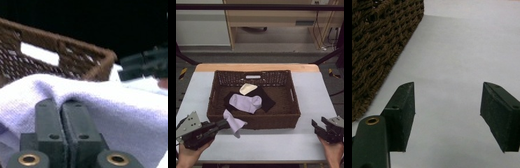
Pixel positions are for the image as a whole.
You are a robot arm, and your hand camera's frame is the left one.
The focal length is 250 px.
From where this photo was taken, how far away is pixel [87, 80]?
Answer: approximately 31.6 cm
what depth is the sock @ [127, 115] at
Answer: approximately 11.8 cm
depth from camera for pixel [161, 15]
Answer: approximately 120.9 cm
How far from the camera would you say pixel [62, 46] is?
Answer: approximately 41.1 cm
Which is at a greater distance from the camera, pixel [6, 36] or pixel [97, 36]?
Answer: pixel [97, 36]
